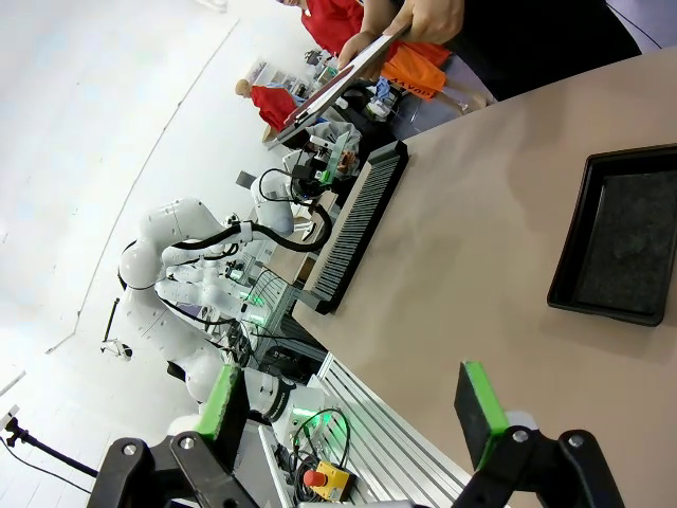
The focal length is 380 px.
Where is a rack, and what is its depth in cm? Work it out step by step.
Location: (354, 228)
Endpoints: (314, 309), (396, 142)
Apparent size = √((396 - 314)² + (309 - 142)²) = 186 px
Physical size ≈ 47.9 cm
Distance from the camera = focal length · physical size / apparent size = 380 · 47.9 / 186 = 97.9 cm
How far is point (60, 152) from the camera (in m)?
4.11
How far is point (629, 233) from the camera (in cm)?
30.6
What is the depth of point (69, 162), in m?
4.18
